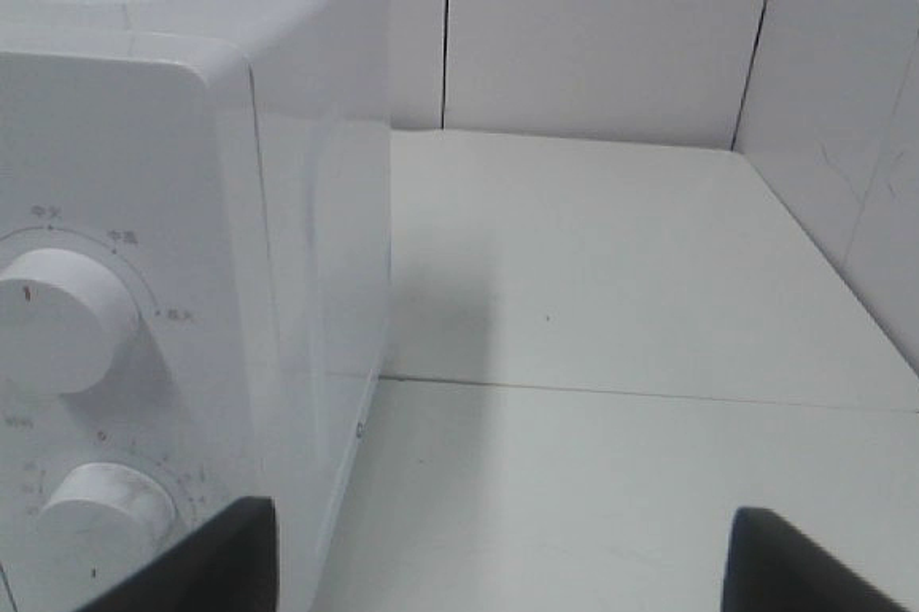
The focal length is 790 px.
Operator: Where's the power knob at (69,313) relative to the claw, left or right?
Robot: Going by the photo, left.
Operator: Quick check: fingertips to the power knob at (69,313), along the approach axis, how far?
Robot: Still 3.9 in.
